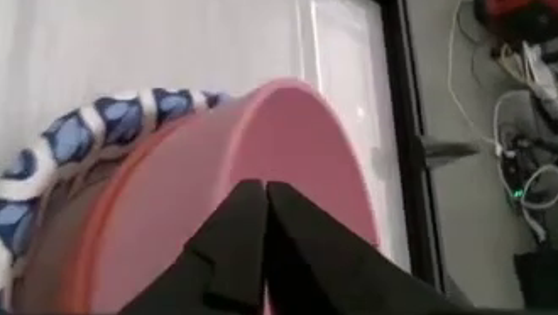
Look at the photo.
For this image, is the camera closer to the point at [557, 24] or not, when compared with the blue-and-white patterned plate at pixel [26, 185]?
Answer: no
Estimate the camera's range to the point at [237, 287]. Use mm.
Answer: 65 millimeters
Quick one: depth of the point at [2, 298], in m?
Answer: 0.16 meters
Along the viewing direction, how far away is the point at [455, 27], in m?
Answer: 3.09 meters
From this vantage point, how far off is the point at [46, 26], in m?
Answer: 0.26 meters
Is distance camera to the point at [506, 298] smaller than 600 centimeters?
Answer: yes
